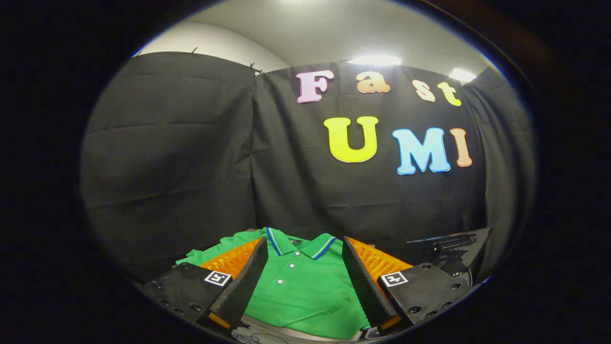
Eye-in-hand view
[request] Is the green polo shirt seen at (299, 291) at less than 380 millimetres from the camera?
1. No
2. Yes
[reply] 2
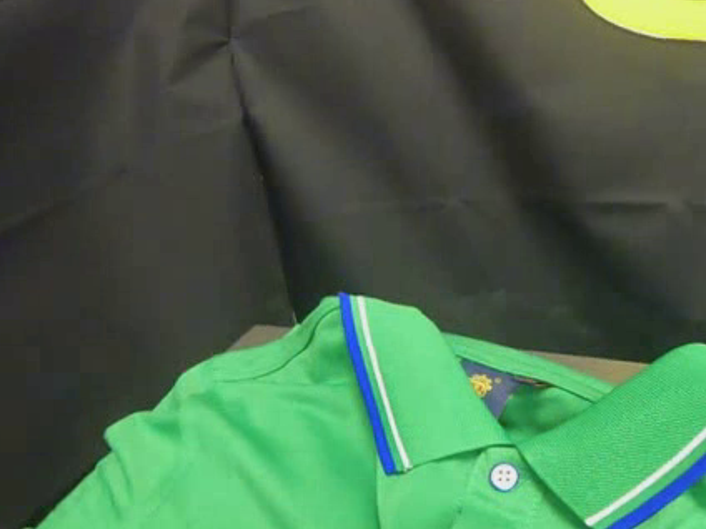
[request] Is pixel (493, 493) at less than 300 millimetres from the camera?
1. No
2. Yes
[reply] 2
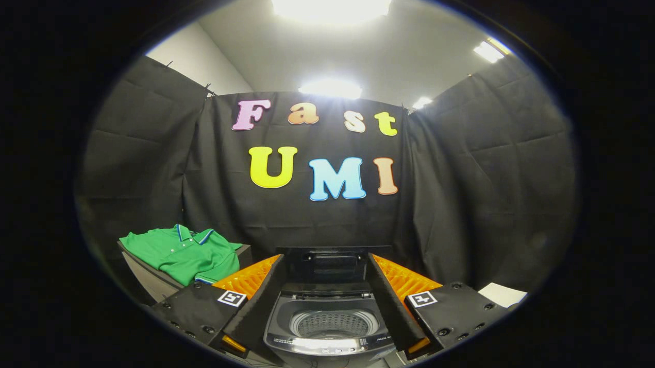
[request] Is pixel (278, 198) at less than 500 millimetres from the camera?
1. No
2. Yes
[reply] 1
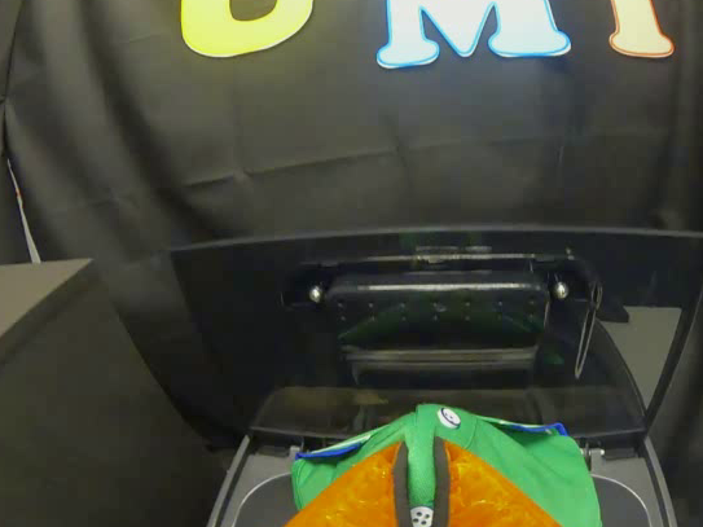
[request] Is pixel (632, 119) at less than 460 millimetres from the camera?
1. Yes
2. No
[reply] 2
